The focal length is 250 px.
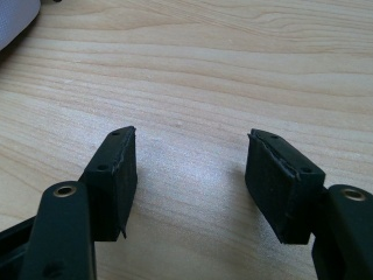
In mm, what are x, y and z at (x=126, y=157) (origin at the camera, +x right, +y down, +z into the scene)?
(-19, 5, 78)

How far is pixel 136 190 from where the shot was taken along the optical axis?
0.106 meters

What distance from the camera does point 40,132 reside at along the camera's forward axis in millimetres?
116

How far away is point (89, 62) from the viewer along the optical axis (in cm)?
13.9

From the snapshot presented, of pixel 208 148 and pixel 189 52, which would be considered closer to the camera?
pixel 208 148

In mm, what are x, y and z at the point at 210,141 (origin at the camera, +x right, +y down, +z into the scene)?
(11, 1, 119)

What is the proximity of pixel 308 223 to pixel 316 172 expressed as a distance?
1.6 centimetres

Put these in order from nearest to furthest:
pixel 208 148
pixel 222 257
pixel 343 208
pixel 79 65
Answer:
pixel 343 208 → pixel 222 257 → pixel 208 148 → pixel 79 65

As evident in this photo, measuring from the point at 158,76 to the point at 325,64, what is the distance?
0.315 ft

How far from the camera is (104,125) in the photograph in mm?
120

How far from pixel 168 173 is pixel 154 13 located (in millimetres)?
112

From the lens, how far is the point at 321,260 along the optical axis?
0.070m

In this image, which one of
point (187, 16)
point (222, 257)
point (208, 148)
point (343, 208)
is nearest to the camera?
point (343, 208)

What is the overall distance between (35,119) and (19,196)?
3.8 centimetres

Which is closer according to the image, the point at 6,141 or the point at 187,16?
the point at 6,141

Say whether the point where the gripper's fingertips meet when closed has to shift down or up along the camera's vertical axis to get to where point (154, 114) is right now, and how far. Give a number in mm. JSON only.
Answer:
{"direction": "up", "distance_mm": 19}

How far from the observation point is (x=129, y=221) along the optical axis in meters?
0.100

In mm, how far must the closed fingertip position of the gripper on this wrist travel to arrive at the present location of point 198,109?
27

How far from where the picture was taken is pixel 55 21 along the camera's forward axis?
15.5 centimetres

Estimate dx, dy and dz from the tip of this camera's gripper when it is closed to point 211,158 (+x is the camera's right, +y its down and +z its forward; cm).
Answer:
(0.9, 0.2, 0.2)

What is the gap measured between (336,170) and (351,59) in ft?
0.250

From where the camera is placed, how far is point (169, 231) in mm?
98

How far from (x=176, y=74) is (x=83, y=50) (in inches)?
2.24

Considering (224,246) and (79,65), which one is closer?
(224,246)

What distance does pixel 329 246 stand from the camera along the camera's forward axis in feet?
0.217

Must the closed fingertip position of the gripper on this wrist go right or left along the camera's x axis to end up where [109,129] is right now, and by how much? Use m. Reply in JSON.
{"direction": "left", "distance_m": 0.039}

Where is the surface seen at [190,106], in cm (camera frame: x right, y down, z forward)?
(0.2, -1.7, 12.8)
